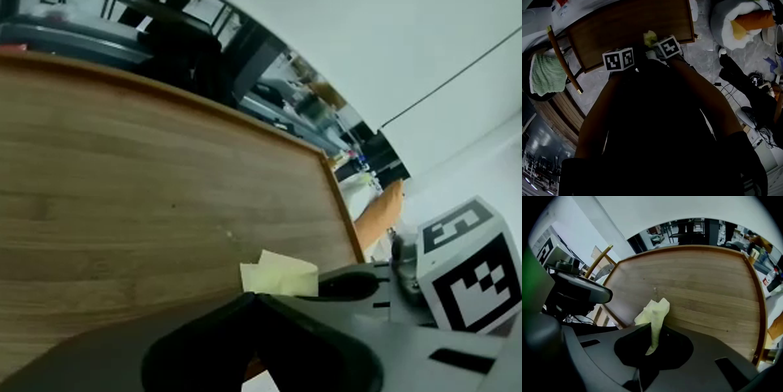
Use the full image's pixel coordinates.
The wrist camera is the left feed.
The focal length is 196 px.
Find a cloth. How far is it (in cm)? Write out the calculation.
Pixel: (280, 275)
Edges: (240, 269), (318, 276)
Apparent span = sqrt((318 - 240)**2 + (276 - 269)**2) = 78 px
Actual span ~ 7.6 cm
Depth = focal length * actual span / apparent span = 196 * 7.6 / 78 = 19.1 cm
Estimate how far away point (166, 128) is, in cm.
19.3
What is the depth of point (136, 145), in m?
0.165
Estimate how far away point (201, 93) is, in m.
0.555
